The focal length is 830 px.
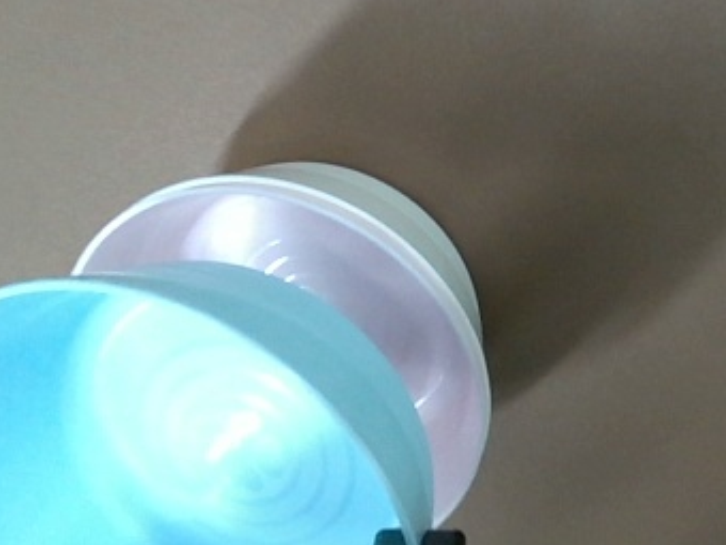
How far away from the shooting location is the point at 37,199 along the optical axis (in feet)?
0.874

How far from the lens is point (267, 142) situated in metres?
0.240

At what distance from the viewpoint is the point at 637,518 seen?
255 millimetres

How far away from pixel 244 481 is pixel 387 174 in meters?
0.092

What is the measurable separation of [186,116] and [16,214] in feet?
0.225

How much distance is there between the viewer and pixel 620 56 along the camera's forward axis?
0.671ft

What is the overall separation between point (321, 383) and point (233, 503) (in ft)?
0.234

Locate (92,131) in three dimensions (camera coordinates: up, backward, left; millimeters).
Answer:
(41, -252, 77)

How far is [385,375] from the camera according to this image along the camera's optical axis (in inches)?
6.36

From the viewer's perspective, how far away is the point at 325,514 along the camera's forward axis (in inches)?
7.68

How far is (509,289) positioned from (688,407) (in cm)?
6.5

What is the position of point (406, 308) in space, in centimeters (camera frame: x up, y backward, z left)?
(-1.0, -21.7, -1.2)

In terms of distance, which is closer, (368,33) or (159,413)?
(159,413)

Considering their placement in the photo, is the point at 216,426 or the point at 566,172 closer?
the point at 216,426

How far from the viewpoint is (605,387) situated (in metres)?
0.241

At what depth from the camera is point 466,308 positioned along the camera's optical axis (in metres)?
0.218

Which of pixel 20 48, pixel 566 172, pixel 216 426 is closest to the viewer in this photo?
pixel 216 426

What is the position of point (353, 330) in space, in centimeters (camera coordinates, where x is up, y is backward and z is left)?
(-1.1, -16.3, 0.1)

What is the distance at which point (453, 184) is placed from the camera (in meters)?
0.232

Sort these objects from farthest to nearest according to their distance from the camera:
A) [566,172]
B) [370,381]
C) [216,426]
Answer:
[566,172], [216,426], [370,381]

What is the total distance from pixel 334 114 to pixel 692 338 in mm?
120

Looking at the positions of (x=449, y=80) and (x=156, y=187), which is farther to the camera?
(x=156, y=187)

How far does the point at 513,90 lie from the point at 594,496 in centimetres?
13.0
